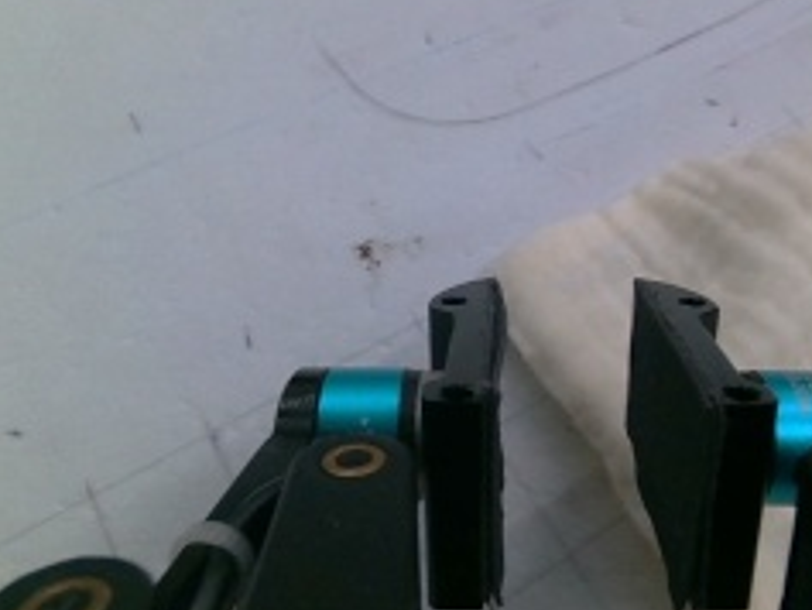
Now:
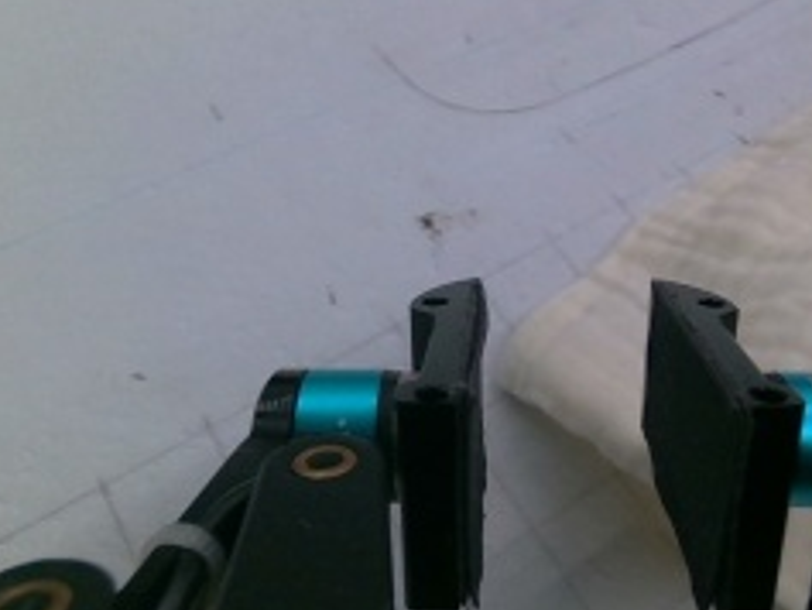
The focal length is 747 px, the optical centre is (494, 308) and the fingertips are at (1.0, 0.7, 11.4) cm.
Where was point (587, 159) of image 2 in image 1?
[556, 177]
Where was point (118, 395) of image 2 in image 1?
out of view
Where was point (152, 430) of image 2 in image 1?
[23, 498]
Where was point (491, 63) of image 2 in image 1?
[453, 67]
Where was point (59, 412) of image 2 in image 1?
out of view
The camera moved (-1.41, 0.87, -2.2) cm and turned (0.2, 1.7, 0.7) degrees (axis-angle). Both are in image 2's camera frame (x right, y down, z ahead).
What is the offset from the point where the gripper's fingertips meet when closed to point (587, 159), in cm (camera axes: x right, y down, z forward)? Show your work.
In image 1: (556, 177)
Lens distortion: small
With the camera's turn undone = (556, 177) rotated by (-0.2, -1.7, -0.7) degrees = (532, 179)
Disparity in x = 532 - 587 = -55 px
Pixels from centre = 532 - 494 = 38 px
Depth = (focal length * move right - pixels from centre * move ahead) / disparity = (747 * (-1.41) - 38 * (-2.2)) / (-55) = (-1053.27 - (-83.6)) / (-55) = -969.67 / (-55) = 17.6 cm
Right of the camera = (x - centre x) * depth / focal length = (587 - 494) * 17.6 / 747 = 2.2 cm
Down from the camera = (y - centre y) * depth / focal length = (159 - 308) * 17.6 / 747 = -3.5 cm
Offset = (right, down, depth) - fingertips = (2.2, -3.5, 17.6) - (1.0, 0.7, 11.4) = (1.2, -4.2, 6.2) cm
Between the fingers? no
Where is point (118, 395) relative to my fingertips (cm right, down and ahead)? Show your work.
In image 1: out of view, so can't triangulate
Depth by eye ~ 13.8 cm
Right of the camera = (x - centre x) * depth / focal length = (118 - 494) * 13.8 / 747 = -6.9 cm
Down from the camera = (y - centre y) * depth / focal length = (395 - 308) * 13.8 / 747 = 1.6 cm
Offset = (right, down, depth) - fingertips = (-6.9, 1.6, 13.8) - (1.0, 0.7, 11.4) = (-7.9, 0.9, 2.4) cm
Between the fingers? no
